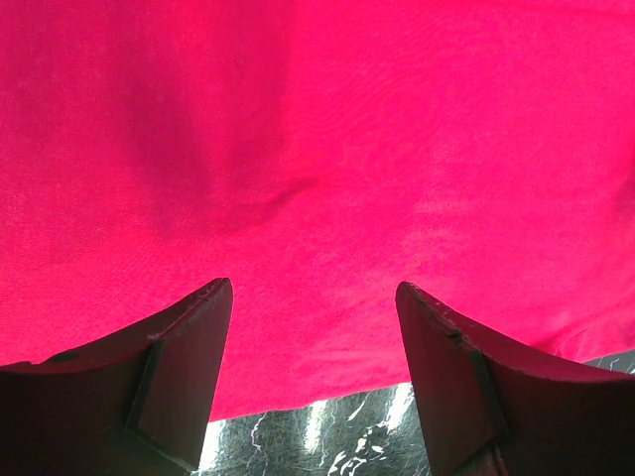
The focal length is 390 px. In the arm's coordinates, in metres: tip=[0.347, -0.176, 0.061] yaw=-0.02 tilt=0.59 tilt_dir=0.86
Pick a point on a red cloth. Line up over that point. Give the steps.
Red cloth: pixel (322, 153)
Going straight down, the gripper lands at: (277, 245)
Offset right in the image ≈ 0.022 m
Offset up in the image ≈ 0.043 m
Image right, in the arm's axes = (cos(yaw), sin(yaw)) = (cos(-0.02), sin(-0.02)) = (1.000, -0.020)
Image up, in the arm's axes = (-sin(yaw), cos(yaw)) = (0.020, 1.000)
Move = offset right × image right + offset up × image up = 0.022 × (1.000, -0.020) + 0.043 × (0.020, 1.000) = (0.023, 0.043) m
New position = tip + move = (0.347, -0.176) + (0.023, 0.043) = (0.370, -0.133) m
Length of the move = √(0.023² + 0.043²) = 0.049 m
Already lined up (within 0.02 m)? 0.049 ≥ 0.02, so no
